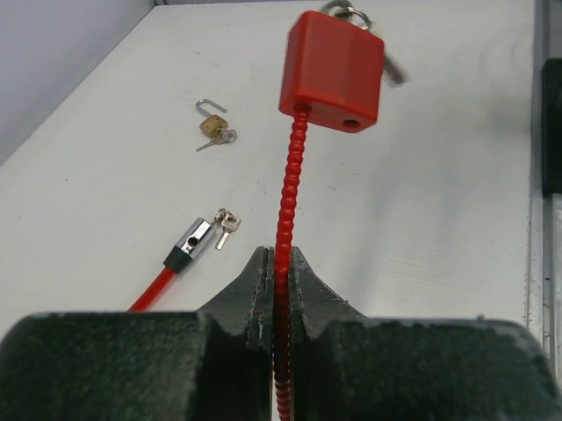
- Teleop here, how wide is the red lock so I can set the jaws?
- 3.3 centimetres
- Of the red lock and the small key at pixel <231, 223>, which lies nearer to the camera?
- The red lock
